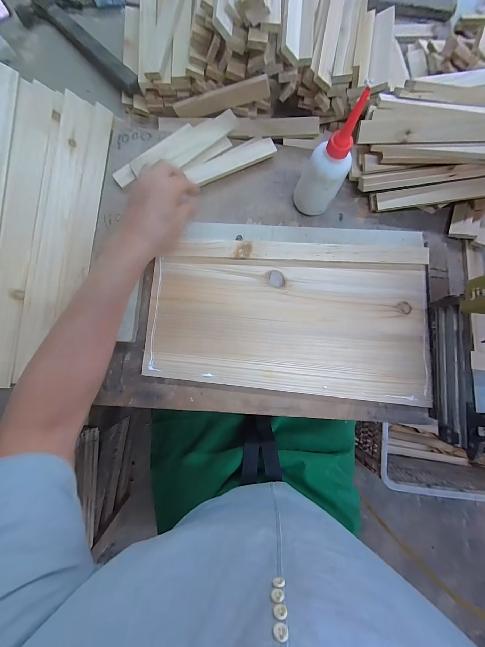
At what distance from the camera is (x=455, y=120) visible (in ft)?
1.16

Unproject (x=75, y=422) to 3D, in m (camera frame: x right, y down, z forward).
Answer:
(-0.168, 0.100, 0.252)

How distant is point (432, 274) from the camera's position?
0.40 meters

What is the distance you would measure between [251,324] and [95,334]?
0.20m

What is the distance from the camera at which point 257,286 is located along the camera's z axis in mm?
383

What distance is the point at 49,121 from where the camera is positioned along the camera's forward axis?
383mm

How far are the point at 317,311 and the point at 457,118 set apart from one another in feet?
1.08

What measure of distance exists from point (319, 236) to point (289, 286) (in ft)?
0.30

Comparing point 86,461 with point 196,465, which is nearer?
point 196,465

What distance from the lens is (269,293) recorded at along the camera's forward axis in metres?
0.38

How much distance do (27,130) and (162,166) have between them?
0.799 feet

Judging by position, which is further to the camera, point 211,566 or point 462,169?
point 462,169

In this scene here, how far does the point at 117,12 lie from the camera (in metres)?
0.48

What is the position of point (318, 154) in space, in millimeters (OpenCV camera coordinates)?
(100, -223, 330)

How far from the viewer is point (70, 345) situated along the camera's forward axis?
0.24 metres

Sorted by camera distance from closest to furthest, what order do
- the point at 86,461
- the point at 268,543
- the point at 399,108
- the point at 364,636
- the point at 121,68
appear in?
the point at 364,636 → the point at 268,543 → the point at 399,108 → the point at 121,68 → the point at 86,461

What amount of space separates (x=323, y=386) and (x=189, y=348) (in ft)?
0.67

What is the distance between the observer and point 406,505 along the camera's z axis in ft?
3.31

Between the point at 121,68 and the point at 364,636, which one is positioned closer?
the point at 364,636

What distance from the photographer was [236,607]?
0.17 meters

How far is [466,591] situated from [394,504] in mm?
389

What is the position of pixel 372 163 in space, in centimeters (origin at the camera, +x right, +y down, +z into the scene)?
(20.8, -25.4, 39.8)

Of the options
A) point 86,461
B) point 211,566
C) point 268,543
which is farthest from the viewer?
point 86,461
